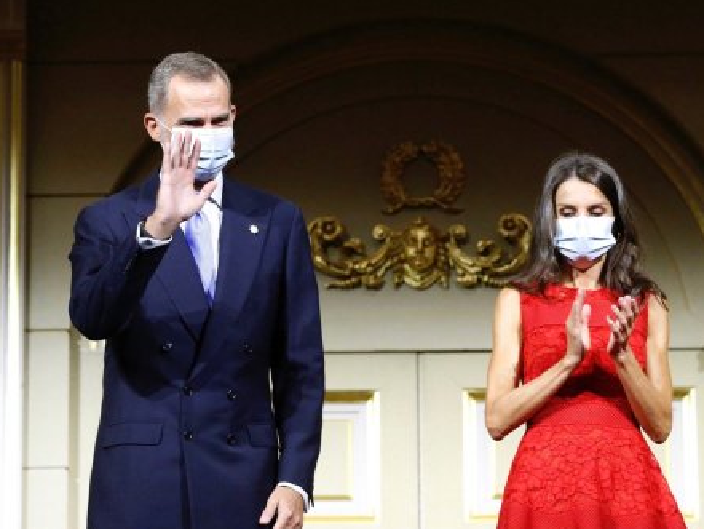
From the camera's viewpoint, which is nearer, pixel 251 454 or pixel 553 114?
pixel 251 454

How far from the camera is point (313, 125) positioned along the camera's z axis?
1222cm

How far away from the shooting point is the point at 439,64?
1224cm

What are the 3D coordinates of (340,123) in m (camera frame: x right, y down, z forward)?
(-0.03, -0.41, 12.23)

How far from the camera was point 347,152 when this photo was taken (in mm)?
12186

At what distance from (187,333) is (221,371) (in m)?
0.09

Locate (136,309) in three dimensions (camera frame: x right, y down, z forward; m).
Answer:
(-0.39, 0.08, 7.45)

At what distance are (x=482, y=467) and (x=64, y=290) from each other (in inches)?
51.5

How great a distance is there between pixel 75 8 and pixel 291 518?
4.97 meters

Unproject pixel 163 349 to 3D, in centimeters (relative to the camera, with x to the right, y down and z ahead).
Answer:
(-34, 15, 747)

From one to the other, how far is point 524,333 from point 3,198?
10.9 ft

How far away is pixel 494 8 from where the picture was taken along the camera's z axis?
12084mm

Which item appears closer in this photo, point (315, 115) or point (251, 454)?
point (251, 454)

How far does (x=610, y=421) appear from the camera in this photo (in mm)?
8604

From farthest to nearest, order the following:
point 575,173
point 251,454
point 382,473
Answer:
1. point 382,473
2. point 575,173
3. point 251,454

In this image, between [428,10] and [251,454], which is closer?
[251,454]

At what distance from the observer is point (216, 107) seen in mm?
7604

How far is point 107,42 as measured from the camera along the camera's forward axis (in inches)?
477

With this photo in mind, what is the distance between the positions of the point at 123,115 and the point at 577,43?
1.33m

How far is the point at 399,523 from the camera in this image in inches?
467

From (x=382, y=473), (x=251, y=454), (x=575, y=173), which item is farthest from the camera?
(x=382, y=473)

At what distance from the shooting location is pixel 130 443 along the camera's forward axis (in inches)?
291

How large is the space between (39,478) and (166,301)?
430 centimetres
